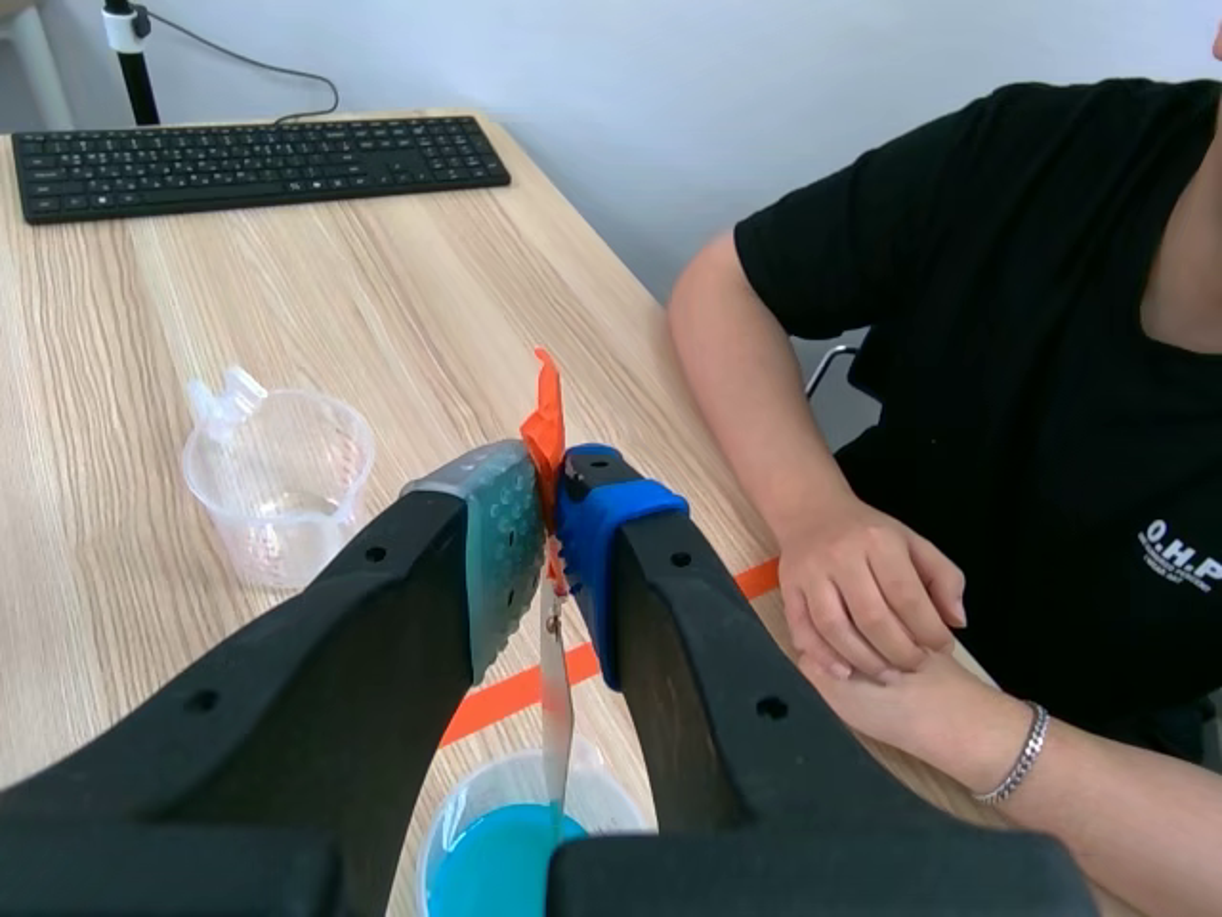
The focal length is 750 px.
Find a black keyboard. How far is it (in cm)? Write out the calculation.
Location: (251, 161)
Endpoints: (20, 180), (491, 146)
Apparent size = sqrt((491 - 20)^2 + (180 - 146)^2) = 472 px
Physical size: about 40.8 cm
Distance = focal length * physical size / apparent size = 750 * 40.8 / 472 = 64.8 cm
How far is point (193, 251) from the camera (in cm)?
60.8
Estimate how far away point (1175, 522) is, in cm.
47.1
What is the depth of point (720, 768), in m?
0.061
